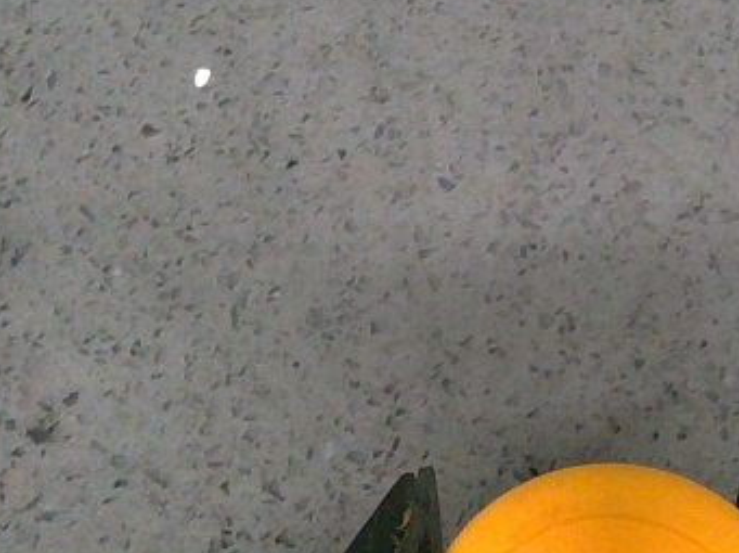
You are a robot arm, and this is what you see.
**What's the distance from my viewpoint to the spot at pixel (443,233)? (in centimetres)**
17.7

**Please tell me the depth of the spot at pixel (20,434) as seen from the camera. (in centimetres)**
16.7

**How far away does the spot at pixel (571,532) sit from the point where this was shot? (in centimetres)**
7.6

**Which object, the spot at pixel (146,419) or the spot at pixel (204,105), has more distance to the camera?**
spot at pixel (204,105)

**Find the distance between the spot at pixel (20,434) and the spot at pixel (146,419). (in centimetres)**
2.2

